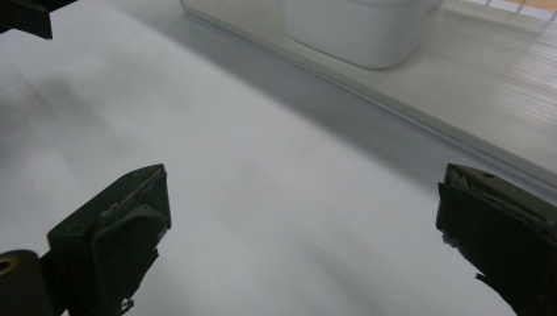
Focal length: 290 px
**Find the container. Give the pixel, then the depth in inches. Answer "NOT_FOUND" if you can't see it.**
(x=357, y=29), 8.1 inches

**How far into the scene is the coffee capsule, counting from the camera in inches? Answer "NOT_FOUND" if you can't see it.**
NOT_FOUND

